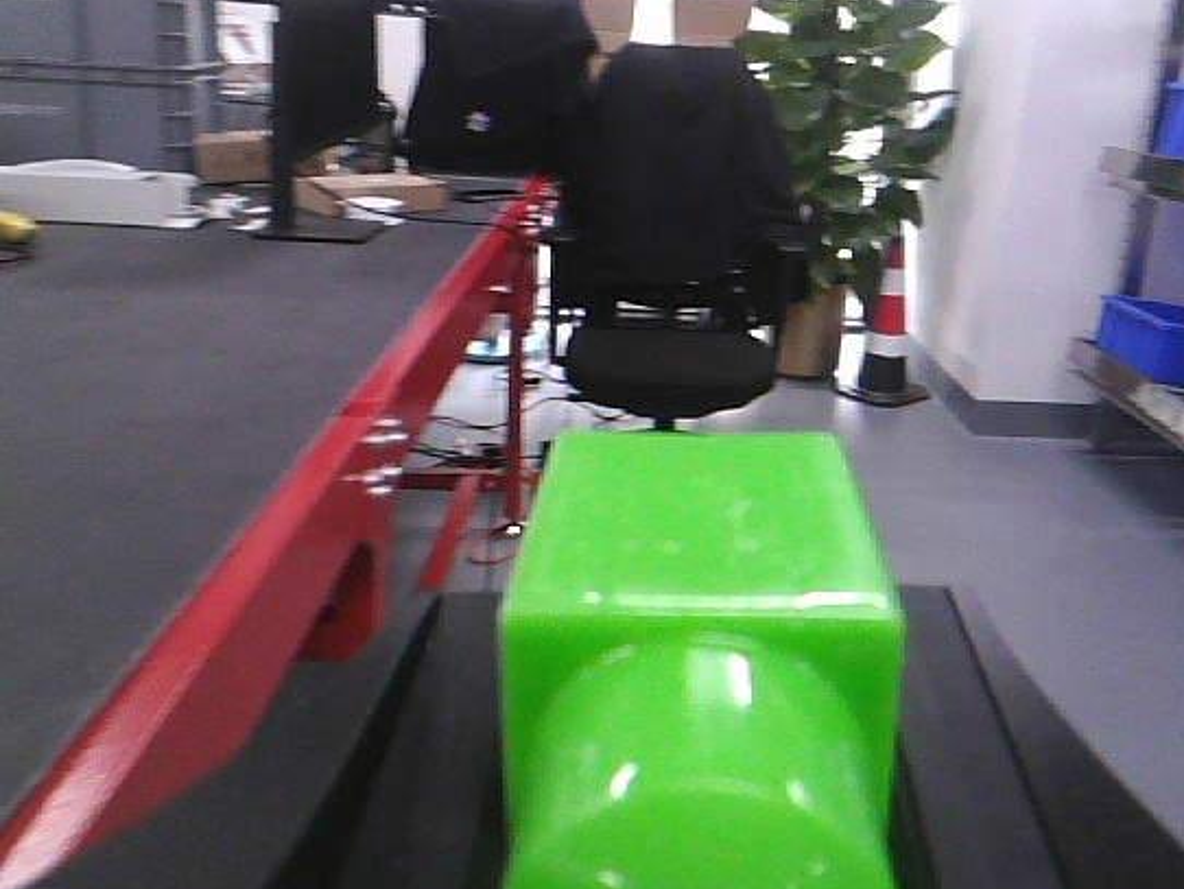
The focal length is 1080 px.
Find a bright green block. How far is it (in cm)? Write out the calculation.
Pixel: (700, 555)
Opposite edges: (500, 675), (900, 681)
Size in pixels = √((900 - 500)² + (681 - 675)²) = 400 px
Real size ≈ 3.2 cm
Depth = focal length · real size / size in pixels = 1080 · 3.2 / 400 = 8.6 cm
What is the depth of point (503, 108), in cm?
297.3
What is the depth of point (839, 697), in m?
0.087
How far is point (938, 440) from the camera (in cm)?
362.8
